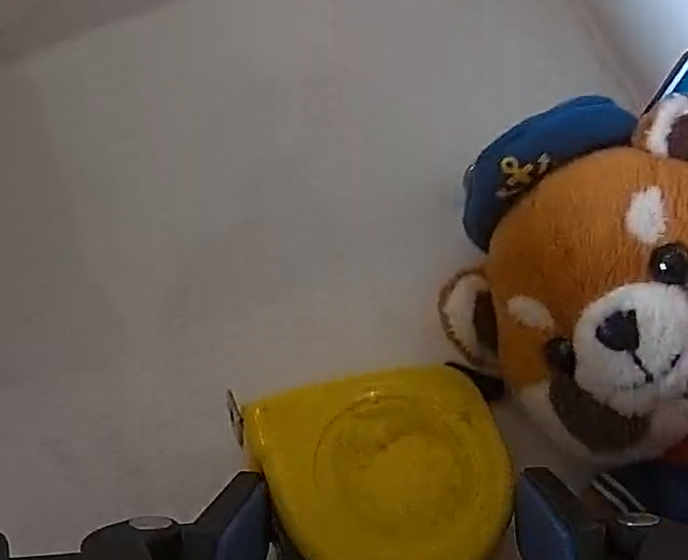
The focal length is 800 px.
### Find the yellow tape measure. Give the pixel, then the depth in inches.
x=385, y=481, 5.5 inches

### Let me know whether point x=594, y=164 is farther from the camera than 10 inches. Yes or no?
No.

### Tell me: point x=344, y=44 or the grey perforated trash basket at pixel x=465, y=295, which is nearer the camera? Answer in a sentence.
This image doesn't seem to have a grey perforated trash basket in it.

